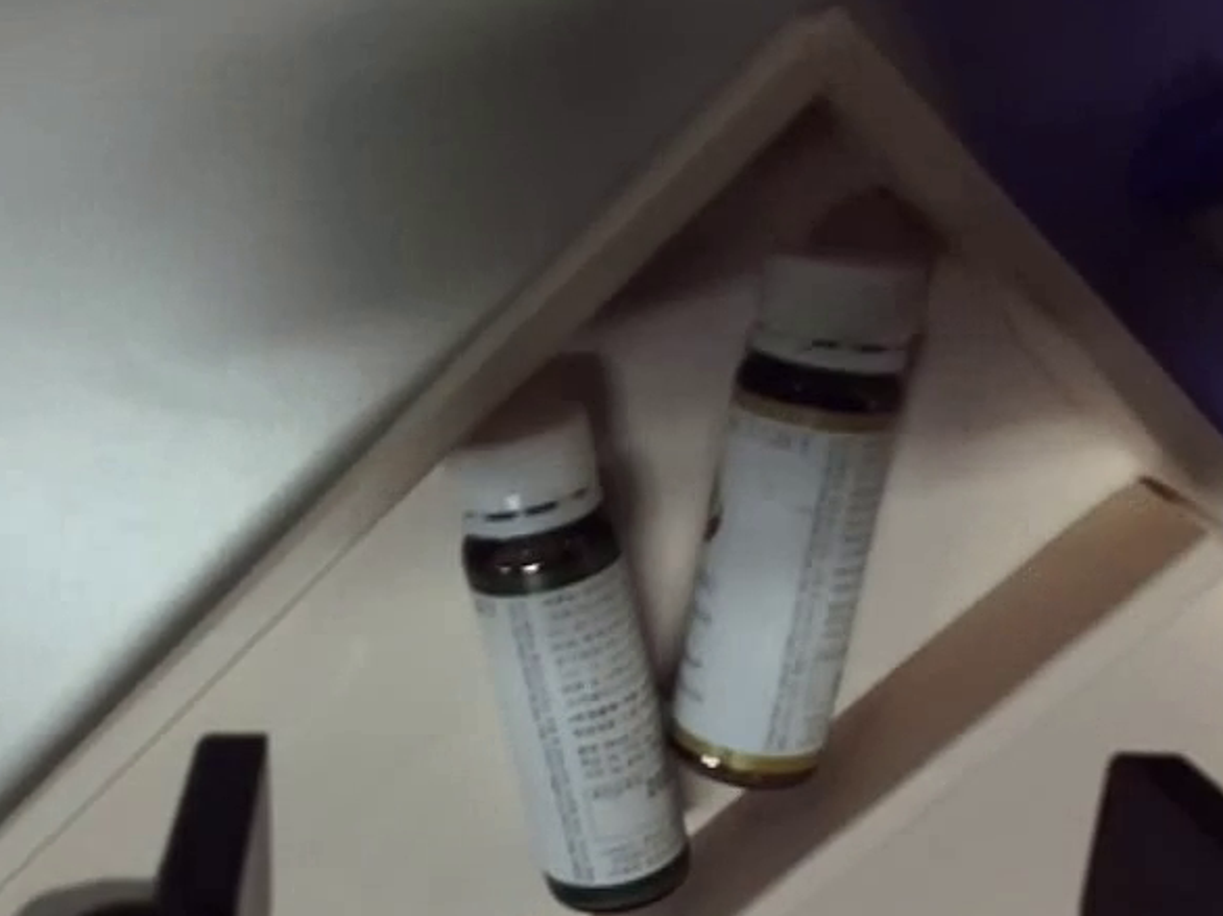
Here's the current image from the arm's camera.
- need width of the white-labelled vial
Answer in cm. Answer in JSON.
- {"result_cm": 2.3}
- What is the true length of the white-labelled vial, not its size in pixels? Answer in cm. Answer in JSON.
- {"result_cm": 7.3}
- Estimate the camera's range to the white-labelled vial. Answer in cm. Answer in JSON.
- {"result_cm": 22.3}
